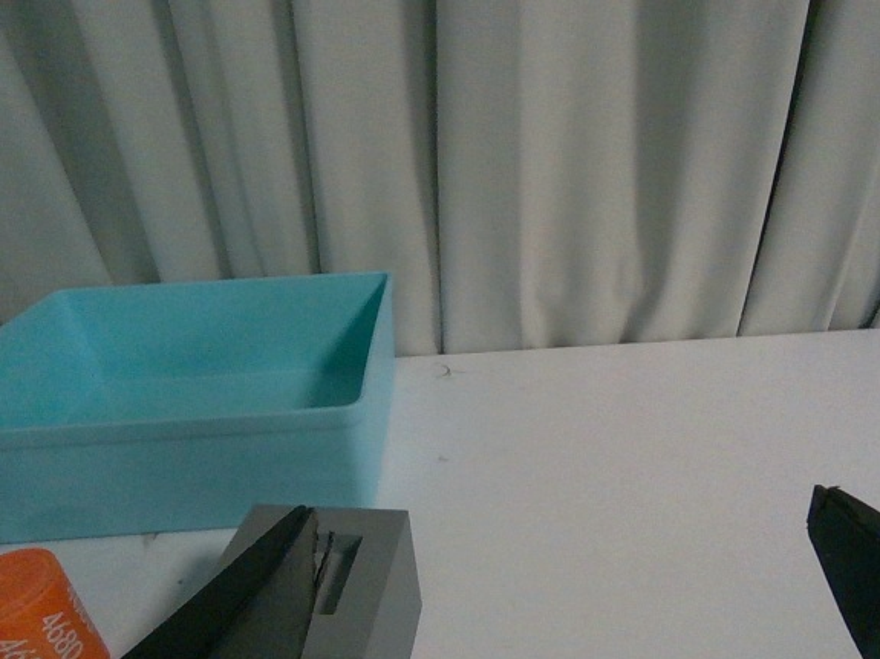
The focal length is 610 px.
Question: Need the left-right offset of the orange cylinder seen at (52, 650) wrt the fingertips.
Answer: 228 mm left.

Question: How much higher or lower than the tool line is the orange cylinder seen at (52, 650), as seen by the wrist camera?
Answer: Offset is 202 mm down.

Question: What's the approach distance from the fingertips to the orange cylinder seen at (52, 650)?
Answer: 116 mm along the approach axis.

